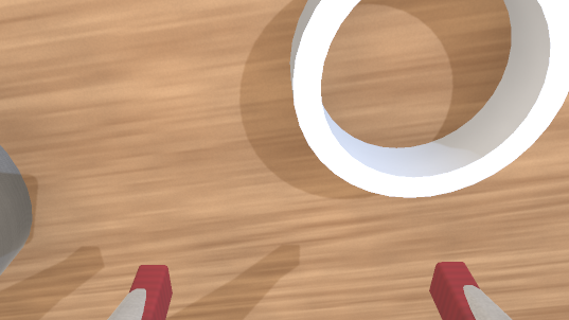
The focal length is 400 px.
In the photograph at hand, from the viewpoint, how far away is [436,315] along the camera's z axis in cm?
23.0

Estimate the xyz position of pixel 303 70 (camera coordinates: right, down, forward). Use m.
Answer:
(0.006, -0.030, 0.133)

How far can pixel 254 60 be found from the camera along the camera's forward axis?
0.155m

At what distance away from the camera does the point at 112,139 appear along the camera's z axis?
0.559ft

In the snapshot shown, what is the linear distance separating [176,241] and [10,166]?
0.267ft

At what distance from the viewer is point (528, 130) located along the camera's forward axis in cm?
14.7

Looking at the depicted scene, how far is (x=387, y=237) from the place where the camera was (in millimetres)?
202

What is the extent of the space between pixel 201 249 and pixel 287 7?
0.124 metres

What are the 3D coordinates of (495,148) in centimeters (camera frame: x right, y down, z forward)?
(7.8, -0.4, 15.0)

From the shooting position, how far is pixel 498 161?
0.502 feet

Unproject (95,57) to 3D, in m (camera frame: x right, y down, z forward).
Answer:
(-0.074, -0.040, 0.153)

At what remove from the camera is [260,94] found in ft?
0.533

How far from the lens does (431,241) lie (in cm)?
20.3

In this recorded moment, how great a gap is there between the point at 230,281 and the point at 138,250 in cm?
5.1

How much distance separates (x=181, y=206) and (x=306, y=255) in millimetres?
68

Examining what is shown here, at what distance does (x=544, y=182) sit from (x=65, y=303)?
252 millimetres

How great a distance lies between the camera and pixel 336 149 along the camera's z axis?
0.488 feet
